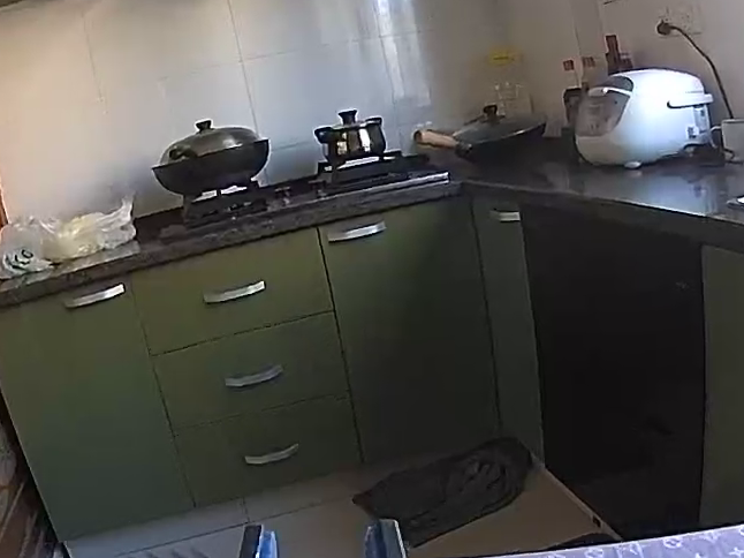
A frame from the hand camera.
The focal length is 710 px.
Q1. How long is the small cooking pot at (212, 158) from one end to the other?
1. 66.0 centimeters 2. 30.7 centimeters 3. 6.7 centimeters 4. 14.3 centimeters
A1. 2.

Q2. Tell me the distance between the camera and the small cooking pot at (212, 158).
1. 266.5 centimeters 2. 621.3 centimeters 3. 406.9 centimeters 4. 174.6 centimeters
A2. 4.

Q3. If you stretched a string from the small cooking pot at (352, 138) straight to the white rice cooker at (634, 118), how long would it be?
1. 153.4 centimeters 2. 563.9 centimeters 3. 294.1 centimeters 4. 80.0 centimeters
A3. 4.

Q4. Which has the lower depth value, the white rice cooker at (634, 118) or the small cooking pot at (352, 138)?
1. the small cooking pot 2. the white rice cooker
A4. 2.

